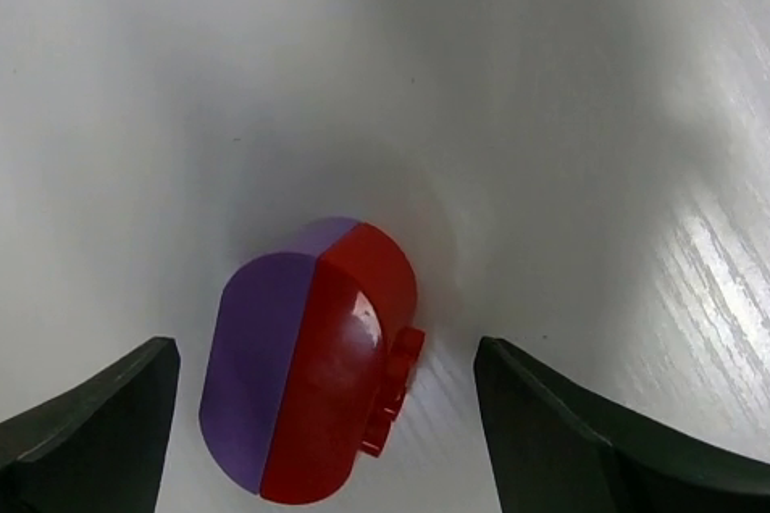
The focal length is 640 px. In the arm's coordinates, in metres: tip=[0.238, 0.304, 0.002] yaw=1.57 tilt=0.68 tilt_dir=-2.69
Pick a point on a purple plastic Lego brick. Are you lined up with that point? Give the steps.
Purple plastic Lego brick: pixel (267, 292)
Where the gripper would land, going straight down: (325, 351)
Gap right in the picture ≈ -0.005 m
Gap up in the picture ≈ 0.019 m
Picture right, in the arm's axes = (cos(yaw), sin(yaw)) = (cos(1.57), sin(1.57)) = (0.001, 1.000)
Picture up, in the arm's axes = (-sin(yaw), cos(yaw)) = (-1.000, 0.001)
Move = gap right * picture right + gap up * picture up = -0.005 * (0.001, 1.000) + 0.019 * (-1.000, 0.001) = (-0.019, -0.005) m
New position = tip + move = (0.238, 0.304) + (-0.019, -0.005) = (0.219, 0.299) m
Distance to move = sqrt((-0.019)^2 + (-0.005)^2) = 0.01965 m
Lined up (within 0.02 m)? 0.01965 < 0.02, so yes
